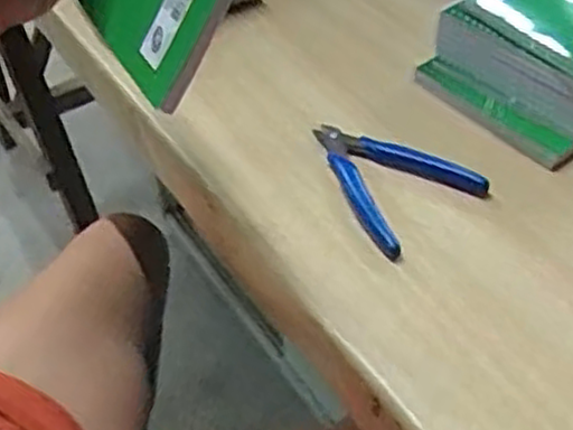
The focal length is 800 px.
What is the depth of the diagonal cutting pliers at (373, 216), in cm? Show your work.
Opposite edges: (312, 130), (401, 257)
Physical size parallel to the image plane ≈ 9.9 cm
Apparent size = √((401 - 312)² + (257 - 130)²) = 155 px
Distance = focal length · physical size / apparent size = 800 · 9.9 / 155 = 51.1 cm
